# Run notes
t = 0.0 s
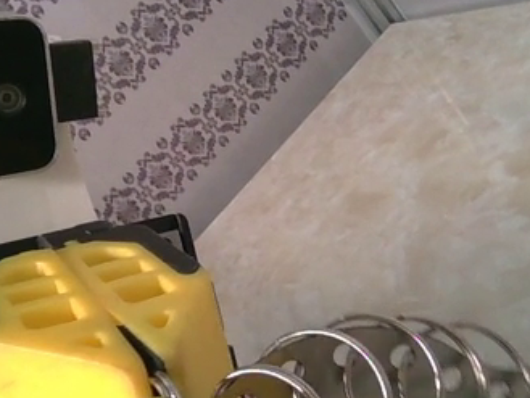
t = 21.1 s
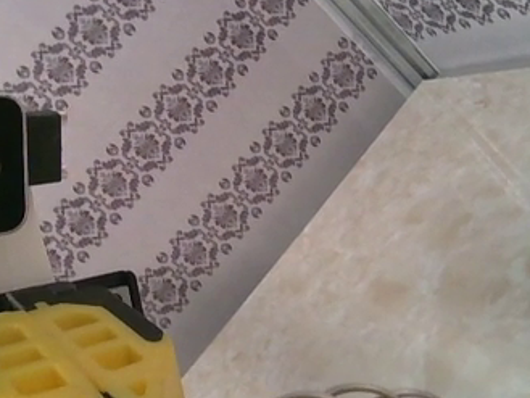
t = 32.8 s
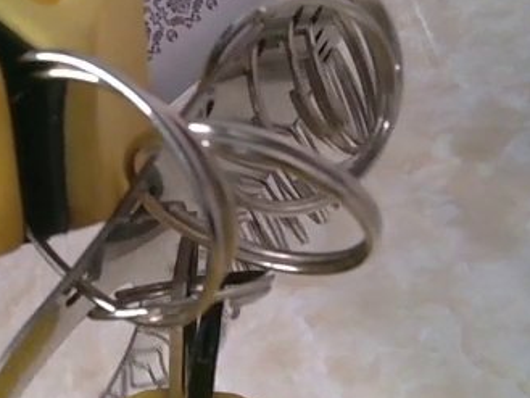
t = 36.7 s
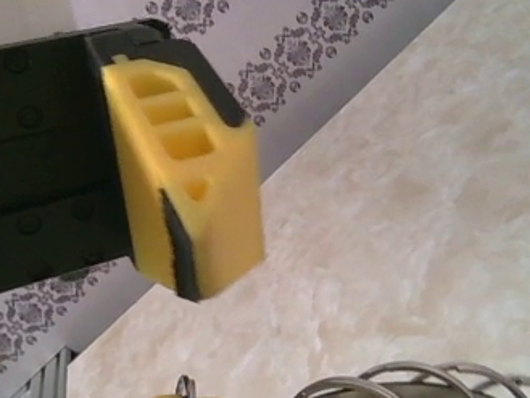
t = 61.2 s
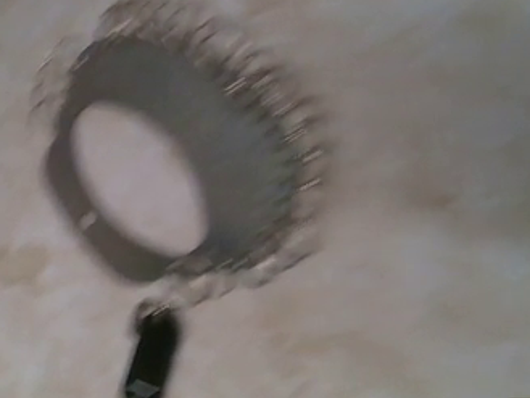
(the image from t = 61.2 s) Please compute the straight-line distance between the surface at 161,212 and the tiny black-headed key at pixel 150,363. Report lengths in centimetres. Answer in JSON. {"estimate_cm": 7.5}
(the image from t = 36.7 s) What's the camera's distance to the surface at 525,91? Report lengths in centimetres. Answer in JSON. {"estimate_cm": 54.8}
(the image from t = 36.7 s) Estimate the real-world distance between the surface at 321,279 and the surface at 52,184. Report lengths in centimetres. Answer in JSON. {"estimate_cm": 40.7}
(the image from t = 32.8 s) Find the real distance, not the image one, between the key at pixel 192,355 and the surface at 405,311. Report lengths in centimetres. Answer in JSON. {"estimate_cm": 30.7}
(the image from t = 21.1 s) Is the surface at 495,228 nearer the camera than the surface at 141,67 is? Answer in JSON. {"estimate": true}
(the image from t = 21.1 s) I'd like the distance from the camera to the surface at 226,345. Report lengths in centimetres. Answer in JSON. {"estimate_cm": 71.6}
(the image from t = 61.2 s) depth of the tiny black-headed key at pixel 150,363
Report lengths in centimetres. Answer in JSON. {"estimate_cm": 29.2}
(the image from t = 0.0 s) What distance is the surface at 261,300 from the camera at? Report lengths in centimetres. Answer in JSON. {"estimate_cm": 57.4}
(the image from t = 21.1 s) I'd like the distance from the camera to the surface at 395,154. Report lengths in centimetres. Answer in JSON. {"estimate_cm": 73.5}
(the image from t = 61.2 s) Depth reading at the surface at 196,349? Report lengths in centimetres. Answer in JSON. {"estimate_cm": 29.1}
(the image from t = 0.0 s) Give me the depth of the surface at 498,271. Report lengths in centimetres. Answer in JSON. {"estimate_cm": 42.9}
